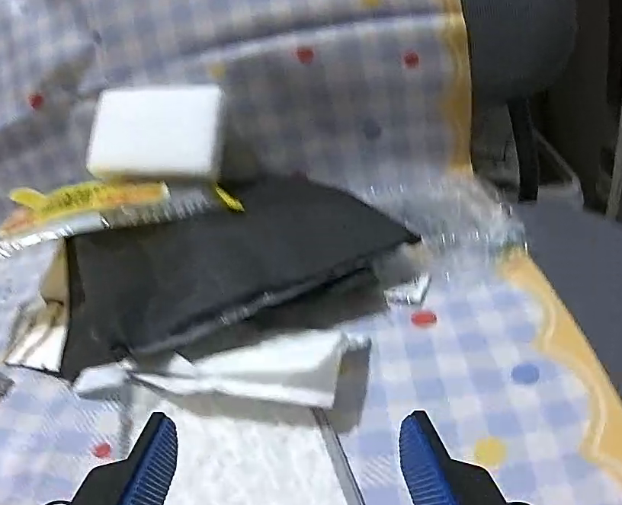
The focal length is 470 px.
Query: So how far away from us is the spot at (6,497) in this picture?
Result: around 18.2 cm
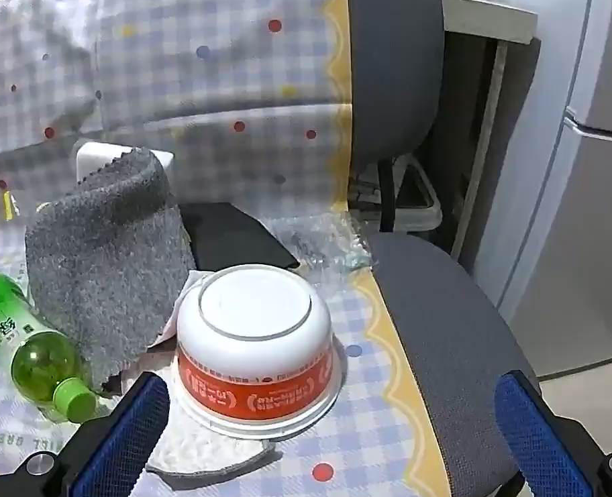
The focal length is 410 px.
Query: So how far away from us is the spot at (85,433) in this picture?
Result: around 7.8 cm
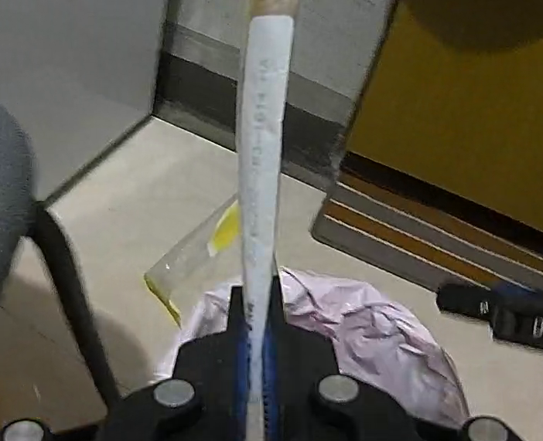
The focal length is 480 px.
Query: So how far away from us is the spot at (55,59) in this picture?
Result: around 63.4 cm
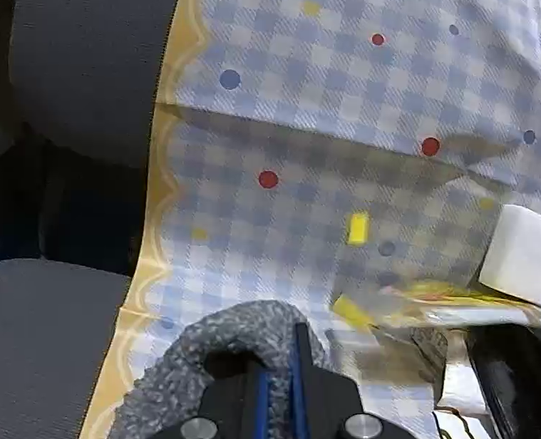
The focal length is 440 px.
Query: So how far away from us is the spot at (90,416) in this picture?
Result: around 21.5 cm
